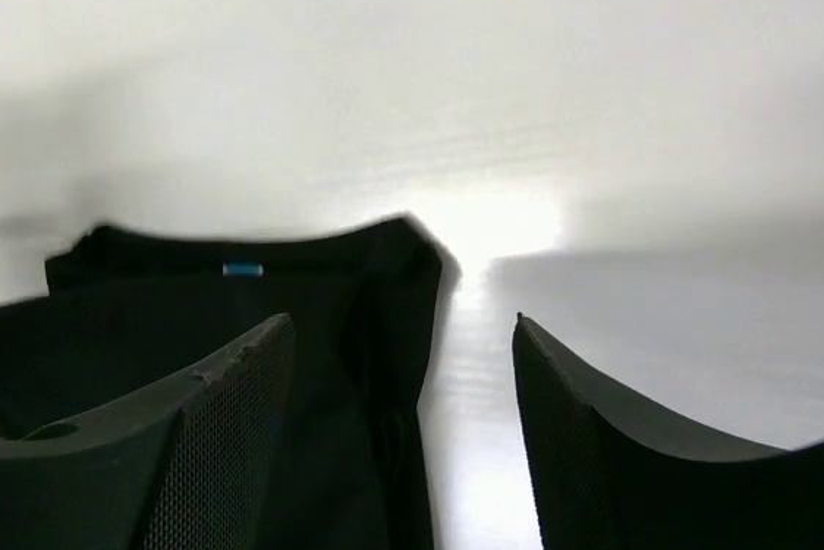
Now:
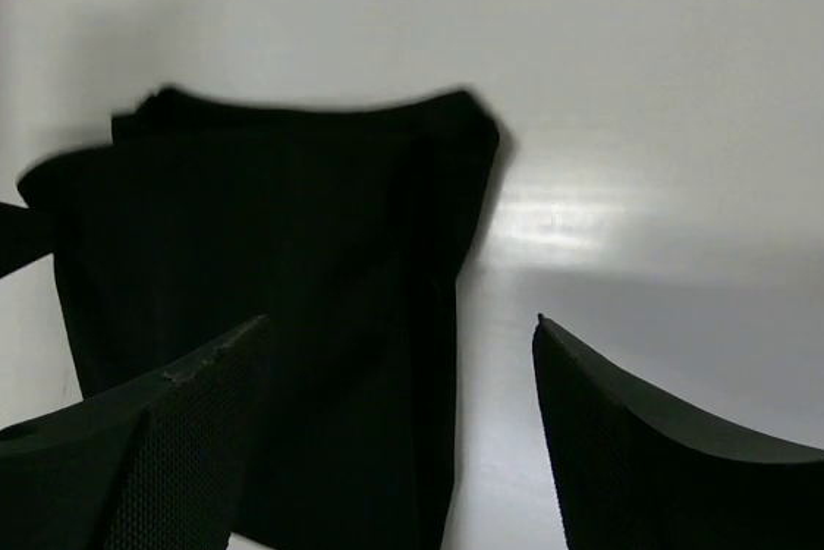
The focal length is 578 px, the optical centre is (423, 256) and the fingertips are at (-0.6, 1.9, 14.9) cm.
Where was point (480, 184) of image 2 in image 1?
[428, 313]
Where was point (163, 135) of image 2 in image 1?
[100, 280]
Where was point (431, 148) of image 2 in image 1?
[377, 279]
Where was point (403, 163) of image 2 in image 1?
[351, 296]
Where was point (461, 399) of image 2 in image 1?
[436, 517]
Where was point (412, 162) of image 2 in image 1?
[359, 294]
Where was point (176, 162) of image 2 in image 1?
[117, 308]
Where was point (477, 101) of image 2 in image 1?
[415, 230]
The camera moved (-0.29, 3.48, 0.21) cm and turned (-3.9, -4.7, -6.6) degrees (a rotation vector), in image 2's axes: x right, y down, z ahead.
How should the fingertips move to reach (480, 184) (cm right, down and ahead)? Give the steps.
Match in image 1: (428, 313)
Lens distortion: small
With the camera's turn undone = (428, 313) rotated by (3.9, 4.7, 6.6) degrees = (471, 277)
Disparity in y = 277 - 184 = 93 px
Pixels from centre = 277 - 256 = 21 px
Depth = (focal length × move down - pixels from centre × move ahead) / disparity = (578 × 3.48 - 21 × 0.21) / 93 = (2011.44 - 4.41) / 93 = 2007.03 / 93 = 21.6 cm
Right of the camera = (x - centre x) × depth / focal length = (480 - 423) × 21.6 / 578 = 2.1 cm
Down from the camera = (y - centre y) × depth / focal length = (184 - 256) × 21.6 / 578 = -2.7 cm
Offset = (right, down, depth) - fingertips = (2.1, -2.7, 21.6) - (-0.6, 1.9, 14.9) = (2.7, -4.6, 6.7) cm
Is that point where the fingertips would close? no
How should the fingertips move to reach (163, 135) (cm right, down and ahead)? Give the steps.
Match in image 1: (100, 280)
Lens distortion: small
With the camera's turn undone = (100, 280) rotated by (3.9, 4.7, 6.6) degrees = (161, 207)
Disparity in y = 207 - 135 = 72 px
Pixels from centre = 207 - 256 = -49 px
Depth = (focal length × move down - pixels from centre × move ahead) / disparity = (578 × 3.48 - (-49) × 0.21) / 72 = (2011.44 - (-10.29)) / 72 = 2021.73 / 72 = 28.1 cm
Right of the camera ≈ -12.8 cm
Down from the camera ≈ -5.9 cm
Offset = (right, down, depth) - fingertips = (-12.8, -5.9, 28.1) - (-0.6, 1.9, 14.9) = (-12.2, -7.8, 13.2) cm
Is that point where the fingertips would close? no
